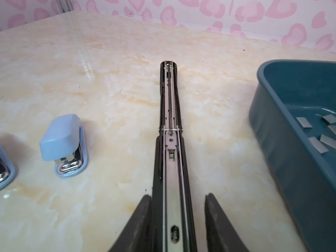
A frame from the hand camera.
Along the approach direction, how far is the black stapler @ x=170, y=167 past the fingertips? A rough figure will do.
~4 cm
